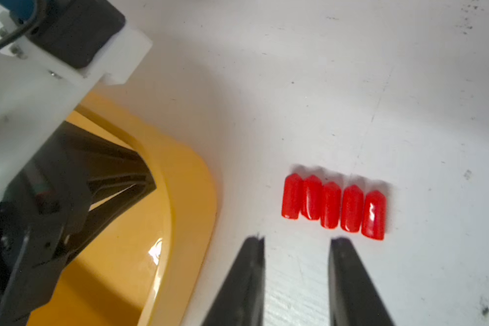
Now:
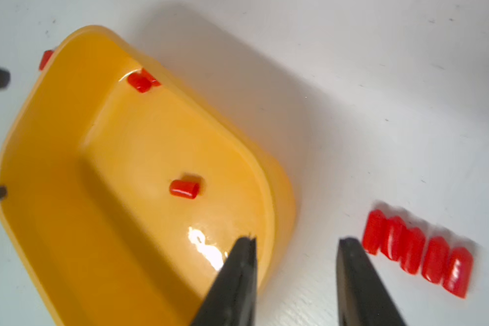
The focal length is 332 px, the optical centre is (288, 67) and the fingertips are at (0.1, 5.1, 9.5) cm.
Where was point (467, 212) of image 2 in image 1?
[377, 155]
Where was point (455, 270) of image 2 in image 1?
[371, 214]
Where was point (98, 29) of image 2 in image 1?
out of view
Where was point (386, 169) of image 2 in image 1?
[298, 131]
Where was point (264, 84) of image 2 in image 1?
[170, 73]
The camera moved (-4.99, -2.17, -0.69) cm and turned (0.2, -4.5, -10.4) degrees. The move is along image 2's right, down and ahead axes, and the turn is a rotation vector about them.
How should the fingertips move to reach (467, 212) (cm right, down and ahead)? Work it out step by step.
Same point in image 1: (377, 155)
Lens distortion: small
With the camera's turn undone = (377, 155) rotated by (-0.2, 4.5, 10.4) degrees = (387, 176)
Shift in x = 387 - 467 = -80 px
Pixels from centre = 387 - 288 = 99 px
Depth = (focal length * move right - pixels from centre * move ahead) / shift = (332 * (-4.99) - 99 * (-0.69)) / (-80) = (-1656.68 - (-68.31)) / (-80) = -1588.37 / (-80) = 19.9 cm
Right of the camera: about 10.8 cm
Down from the camera: about 8.1 cm
Offset = (right, down, depth) - fingertips = (10.8, 8.1, 19.9) - (0.1, 5.1, 9.5) = (10.7, 3.0, 10.4) cm
Between the fingers? no
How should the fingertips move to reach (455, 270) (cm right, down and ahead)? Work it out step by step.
Same point in image 1: (371, 214)
Lens distortion: small
With the camera's turn undone = (371, 214) rotated by (-0.2, 4.5, 10.4) degrees = (370, 234)
Shift in x = 370 - 455 = -85 px
Pixels from centre = 370 - 288 = 82 px
Depth = (focal length * move right - pixels from centre * move ahead) / shift = (332 * (-4.99) - 82 * (-0.69)) / (-85) = (-1656.68 - (-56.58)) / (-85) = -1600.1 / (-85) = 18.8 cm
Right of the camera: about 9.5 cm
Down from the camera: about 10.8 cm
Offset = (right, down, depth) - fingertips = (9.5, 10.8, 18.8) - (0.1, 5.1, 9.5) = (9.4, 5.7, 9.3) cm
Between the fingers? no
